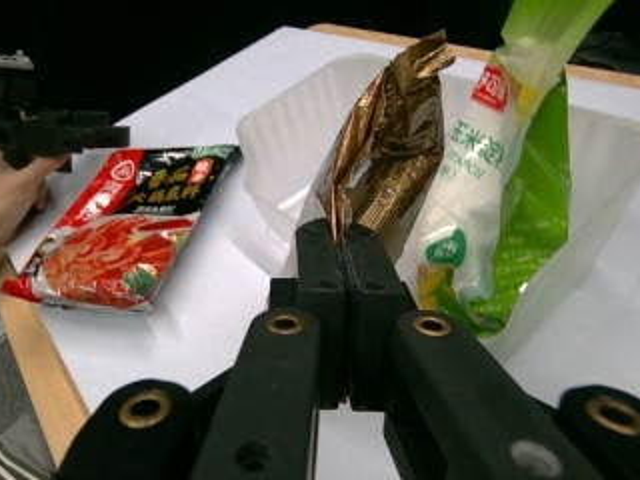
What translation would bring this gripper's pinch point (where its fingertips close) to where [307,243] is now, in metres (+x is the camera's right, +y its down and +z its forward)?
(-0.005, -0.008, -0.012)

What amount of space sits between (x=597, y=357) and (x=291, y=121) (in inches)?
10.20

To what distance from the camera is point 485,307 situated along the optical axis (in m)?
0.21

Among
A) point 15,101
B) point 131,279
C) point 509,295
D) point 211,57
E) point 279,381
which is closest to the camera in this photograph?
point 279,381

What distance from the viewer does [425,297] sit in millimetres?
238

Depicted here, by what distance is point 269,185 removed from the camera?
0.36 meters

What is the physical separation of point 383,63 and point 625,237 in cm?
20.9

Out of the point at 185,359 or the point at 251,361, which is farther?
the point at 185,359

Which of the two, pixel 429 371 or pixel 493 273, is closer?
pixel 429 371

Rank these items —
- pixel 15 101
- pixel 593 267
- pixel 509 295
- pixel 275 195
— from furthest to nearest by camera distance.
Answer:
pixel 15 101
pixel 275 195
pixel 593 267
pixel 509 295

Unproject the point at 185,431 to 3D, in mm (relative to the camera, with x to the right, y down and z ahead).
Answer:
(-18, 25, 55)

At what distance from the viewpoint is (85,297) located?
0.31 metres

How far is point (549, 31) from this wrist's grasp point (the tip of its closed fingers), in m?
0.14

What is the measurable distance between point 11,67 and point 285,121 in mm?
268

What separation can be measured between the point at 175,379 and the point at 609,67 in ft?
6.09

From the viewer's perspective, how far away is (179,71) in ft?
3.83

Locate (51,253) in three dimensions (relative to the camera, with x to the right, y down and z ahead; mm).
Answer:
(-223, 11, 345)

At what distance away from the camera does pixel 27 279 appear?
1.082ft

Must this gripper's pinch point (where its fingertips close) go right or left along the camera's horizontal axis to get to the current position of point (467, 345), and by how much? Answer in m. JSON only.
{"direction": "right", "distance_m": 0.021}

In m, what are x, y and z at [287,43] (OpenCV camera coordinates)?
(-0.049, -0.290, 0.637)

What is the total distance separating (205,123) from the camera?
20.61 inches

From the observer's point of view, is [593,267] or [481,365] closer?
[481,365]

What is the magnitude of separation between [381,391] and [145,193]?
15.04 inches

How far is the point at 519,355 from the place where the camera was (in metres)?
0.25

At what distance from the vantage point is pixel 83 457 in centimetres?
4.9

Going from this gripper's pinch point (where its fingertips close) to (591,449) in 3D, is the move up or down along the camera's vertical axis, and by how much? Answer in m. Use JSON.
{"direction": "down", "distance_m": 0.017}

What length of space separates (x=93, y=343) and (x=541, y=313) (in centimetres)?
30.7
